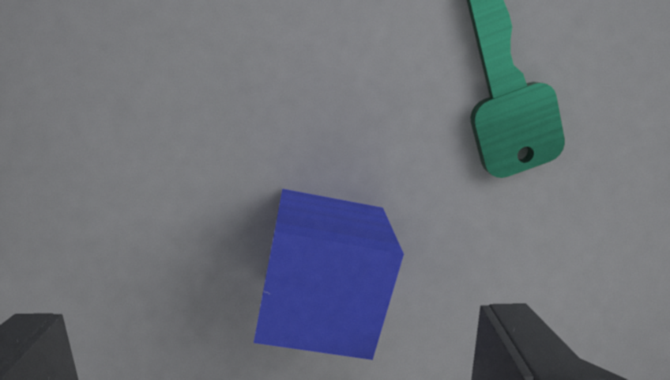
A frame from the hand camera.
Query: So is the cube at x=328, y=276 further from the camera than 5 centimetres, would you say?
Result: Yes
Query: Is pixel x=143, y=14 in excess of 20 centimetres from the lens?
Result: No
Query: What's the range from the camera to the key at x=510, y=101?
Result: 9.9 centimetres
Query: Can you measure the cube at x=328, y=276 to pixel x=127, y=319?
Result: 6.3 centimetres
